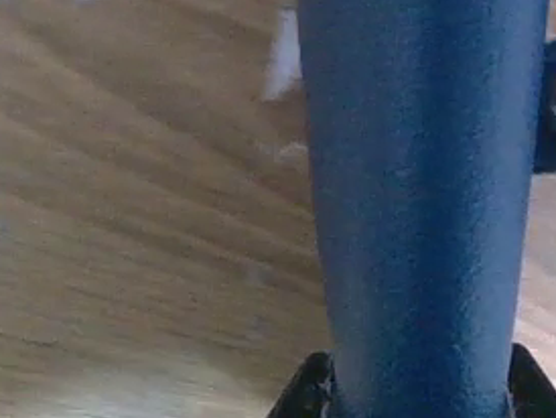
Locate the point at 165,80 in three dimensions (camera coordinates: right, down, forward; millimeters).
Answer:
(-16, -19, 119)

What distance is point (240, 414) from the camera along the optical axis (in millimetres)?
134

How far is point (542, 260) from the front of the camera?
0.15 metres

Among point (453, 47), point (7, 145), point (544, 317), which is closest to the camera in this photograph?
point (453, 47)

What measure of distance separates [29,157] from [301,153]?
40mm

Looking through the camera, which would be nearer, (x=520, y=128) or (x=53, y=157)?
(x=520, y=128)

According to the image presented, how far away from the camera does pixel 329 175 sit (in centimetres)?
6.4

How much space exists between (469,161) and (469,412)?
0.02m

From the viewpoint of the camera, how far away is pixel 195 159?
12.3cm

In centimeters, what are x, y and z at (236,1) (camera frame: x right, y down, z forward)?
(-0.6, -3.2, 12.1)

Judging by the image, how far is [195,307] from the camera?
0.418ft

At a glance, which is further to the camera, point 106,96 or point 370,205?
point 106,96

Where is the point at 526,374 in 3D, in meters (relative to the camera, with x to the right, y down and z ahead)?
(0.025, 0.016, 0.078)

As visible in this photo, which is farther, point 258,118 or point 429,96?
point 258,118

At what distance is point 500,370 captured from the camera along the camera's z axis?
0.07 m

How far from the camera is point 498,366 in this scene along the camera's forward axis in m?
0.07

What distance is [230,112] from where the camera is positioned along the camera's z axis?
12.4 cm

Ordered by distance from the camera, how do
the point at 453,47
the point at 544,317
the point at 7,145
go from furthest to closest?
1. the point at 544,317
2. the point at 7,145
3. the point at 453,47

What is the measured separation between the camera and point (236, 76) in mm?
123

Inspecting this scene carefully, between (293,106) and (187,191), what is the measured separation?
0.02 metres

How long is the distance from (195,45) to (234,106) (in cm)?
1.1

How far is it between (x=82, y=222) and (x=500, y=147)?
0.244 ft
